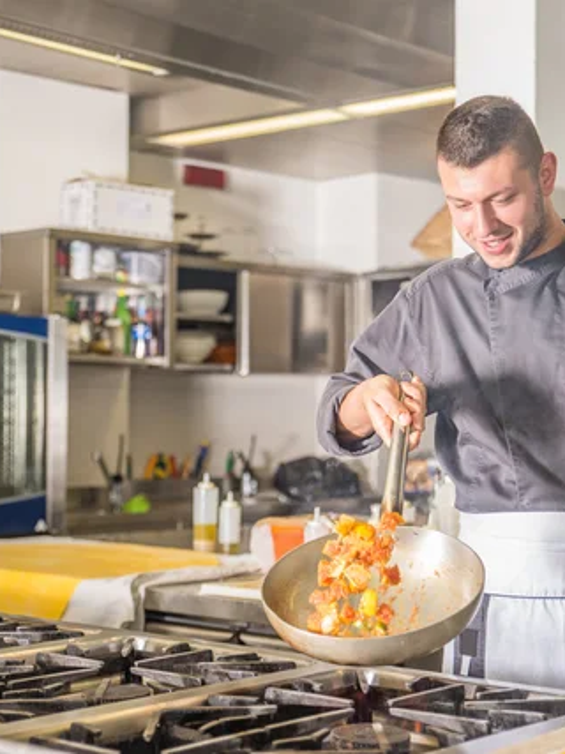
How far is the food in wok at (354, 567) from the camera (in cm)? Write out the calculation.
Endpoints: (354, 518), (354, 636)
Actual span ≈ 16.5 cm
Apparent span = 636 − 518 = 118 px
Focal length ≈ 1320 px
Depth = focal length × actual span ÷ apparent span = 1320 × 16.5 ÷ 118 = 184.6 cm
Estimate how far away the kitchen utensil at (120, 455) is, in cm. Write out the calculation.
Endpoints: (123, 434), (118, 476)
Actual span ≈ 21.3 cm
Apparent span = √((123 − 118)² + (476 − 434)²) = 42 px
Depth = focal length × actual span ÷ apparent span = 1320 × 21.3 ÷ 42 = 669.4 cm
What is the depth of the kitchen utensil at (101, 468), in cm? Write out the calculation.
Endpoints: (95, 451), (110, 483)
Actual span ≈ 17.3 cm
Apparent span = √((110 − 95)² + (483 − 451)²) = 35 px
Depth = focal length × actual span ÷ apparent span = 1320 × 17.3 ÷ 35 = 652.5 cm
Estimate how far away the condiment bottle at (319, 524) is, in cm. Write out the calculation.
Endpoints: (316, 506), (316, 539)
Actual span ≈ 8.1 cm
Apparent span = 539 − 506 = 33 px
Depth = focal length × actual span ÷ apparent span = 1320 × 8.1 ÷ 33 = 324.0 cm
